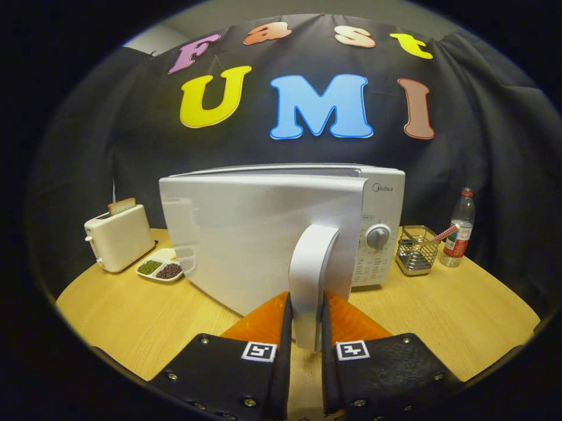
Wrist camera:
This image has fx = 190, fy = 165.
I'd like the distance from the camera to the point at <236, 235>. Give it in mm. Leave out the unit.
171
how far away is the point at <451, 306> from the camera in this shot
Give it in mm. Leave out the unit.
186
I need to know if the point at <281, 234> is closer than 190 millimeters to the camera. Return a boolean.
true
